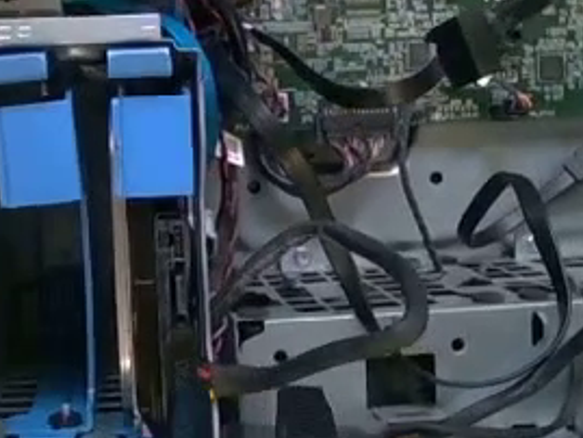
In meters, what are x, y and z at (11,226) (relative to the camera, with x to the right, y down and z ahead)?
(-0.111, 0.003, 0.330)

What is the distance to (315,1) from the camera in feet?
1.178

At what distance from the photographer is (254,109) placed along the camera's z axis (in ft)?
0.837

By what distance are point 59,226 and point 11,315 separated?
4.2 centimetres

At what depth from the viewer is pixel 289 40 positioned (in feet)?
1.177

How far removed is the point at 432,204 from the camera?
1.287 ft

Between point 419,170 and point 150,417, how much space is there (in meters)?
0.197

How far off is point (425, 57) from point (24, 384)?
21.1cm

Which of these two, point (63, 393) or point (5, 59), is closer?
point (5, 59)

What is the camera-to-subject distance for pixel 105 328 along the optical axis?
26.0 cm

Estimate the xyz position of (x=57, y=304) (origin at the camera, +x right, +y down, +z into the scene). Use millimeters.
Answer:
(-99, 36, 354)

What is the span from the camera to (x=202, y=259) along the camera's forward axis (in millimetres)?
233

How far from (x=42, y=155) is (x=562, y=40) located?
0.255 metres

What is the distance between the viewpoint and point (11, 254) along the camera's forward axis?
333 millimetres

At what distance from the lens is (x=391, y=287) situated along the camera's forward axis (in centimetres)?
34.3

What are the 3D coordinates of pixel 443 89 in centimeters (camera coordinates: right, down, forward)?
(6.4, -5.6, 37.5)

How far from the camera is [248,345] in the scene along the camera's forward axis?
0.944 ft

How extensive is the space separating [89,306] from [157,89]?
74 millimetres

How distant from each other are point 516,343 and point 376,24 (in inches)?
5.65
